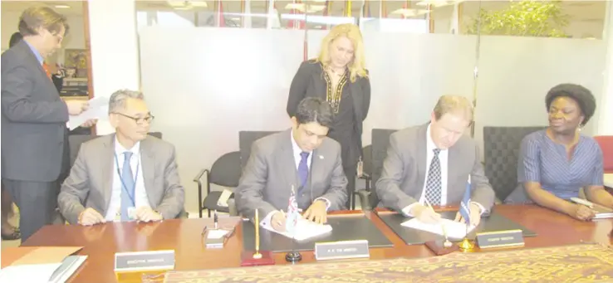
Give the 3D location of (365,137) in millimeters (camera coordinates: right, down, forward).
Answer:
(547, -38, 4402)

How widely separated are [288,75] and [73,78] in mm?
2484

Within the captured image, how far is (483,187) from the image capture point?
244cm

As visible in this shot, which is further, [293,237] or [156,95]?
[156,95]

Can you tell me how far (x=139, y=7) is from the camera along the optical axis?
12.7 feet

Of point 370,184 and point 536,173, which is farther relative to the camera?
point 370,184

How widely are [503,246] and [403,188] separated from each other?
2.47ft

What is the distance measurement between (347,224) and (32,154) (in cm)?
187

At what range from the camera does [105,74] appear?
384cm

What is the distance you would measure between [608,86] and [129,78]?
4594 millimetres

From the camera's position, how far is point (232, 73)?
4145 millimetres

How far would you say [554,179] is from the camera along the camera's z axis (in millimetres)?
2709

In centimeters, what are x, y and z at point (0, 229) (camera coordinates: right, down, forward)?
(-228, 65, 356)

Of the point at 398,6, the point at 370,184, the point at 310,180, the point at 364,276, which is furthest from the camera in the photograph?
the point at 398,6

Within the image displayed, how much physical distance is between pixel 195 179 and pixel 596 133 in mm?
4092

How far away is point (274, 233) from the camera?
6.19 feet

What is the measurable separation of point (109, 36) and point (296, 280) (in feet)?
10.1

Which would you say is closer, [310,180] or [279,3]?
[310,180]

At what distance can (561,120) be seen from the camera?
107 inches

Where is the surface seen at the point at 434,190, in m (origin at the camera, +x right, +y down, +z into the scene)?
(0.66, 0.25, 2.47)

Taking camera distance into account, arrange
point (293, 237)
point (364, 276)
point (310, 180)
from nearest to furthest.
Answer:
point (364, 276)
point (293, 237)
point (310, 180)

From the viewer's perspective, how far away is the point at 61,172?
2.82 m

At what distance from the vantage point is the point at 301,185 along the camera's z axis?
7.93 ft
